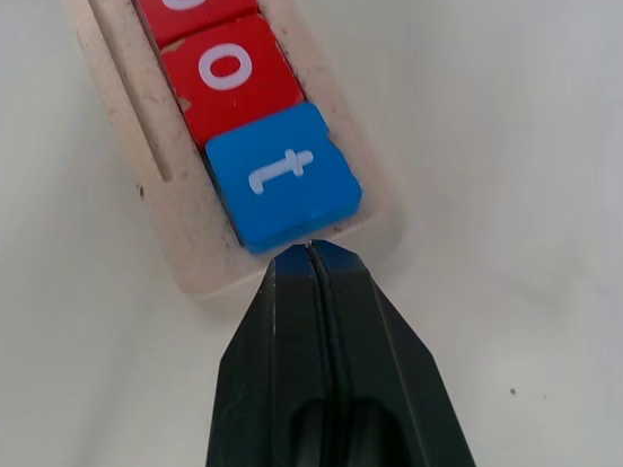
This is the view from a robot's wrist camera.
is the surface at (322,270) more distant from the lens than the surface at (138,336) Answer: No
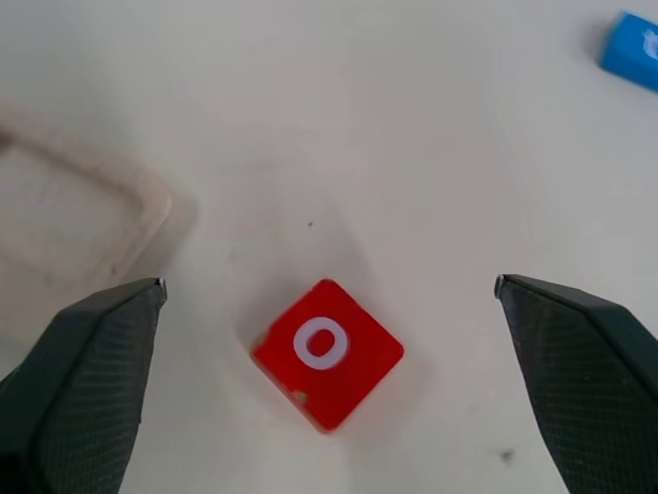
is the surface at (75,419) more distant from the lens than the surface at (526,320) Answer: No
